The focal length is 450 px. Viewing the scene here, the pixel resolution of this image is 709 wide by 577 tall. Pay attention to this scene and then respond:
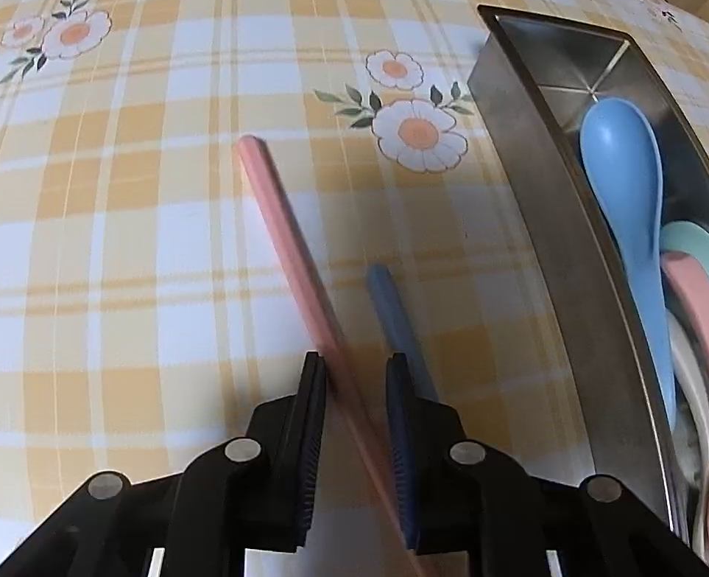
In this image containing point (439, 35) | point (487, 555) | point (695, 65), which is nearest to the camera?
point (487, 555)

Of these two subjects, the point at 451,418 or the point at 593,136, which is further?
the point at 593,136

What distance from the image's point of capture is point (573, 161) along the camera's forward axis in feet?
0.428

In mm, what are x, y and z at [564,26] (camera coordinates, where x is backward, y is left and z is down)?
(-165, -97, -117)

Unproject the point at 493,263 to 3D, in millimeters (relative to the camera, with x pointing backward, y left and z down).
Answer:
(-159, -50, -9)

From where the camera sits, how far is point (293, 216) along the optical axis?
151 millimetres

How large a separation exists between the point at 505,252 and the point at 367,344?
6.4 cm

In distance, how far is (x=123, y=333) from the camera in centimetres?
12.7

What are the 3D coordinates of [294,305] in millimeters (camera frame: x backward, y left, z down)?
(-140, 19, 5)

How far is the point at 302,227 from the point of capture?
0.150m

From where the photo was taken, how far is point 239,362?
0.131 metres

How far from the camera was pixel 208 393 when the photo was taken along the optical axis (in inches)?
4.97

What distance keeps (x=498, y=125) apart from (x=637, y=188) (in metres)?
0.068

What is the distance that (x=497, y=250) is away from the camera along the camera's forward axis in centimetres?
16.1

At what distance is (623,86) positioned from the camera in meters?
0.184

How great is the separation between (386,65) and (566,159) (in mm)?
97

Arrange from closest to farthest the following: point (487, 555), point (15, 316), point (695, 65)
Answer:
point (487, 555)
point (15, 316)
point (695, 65)

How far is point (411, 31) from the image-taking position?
0.652ft

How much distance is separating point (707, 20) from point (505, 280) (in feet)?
1.593

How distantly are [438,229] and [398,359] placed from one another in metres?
0.055

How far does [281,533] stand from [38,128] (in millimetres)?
175

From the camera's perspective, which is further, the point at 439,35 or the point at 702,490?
the point at 439,35
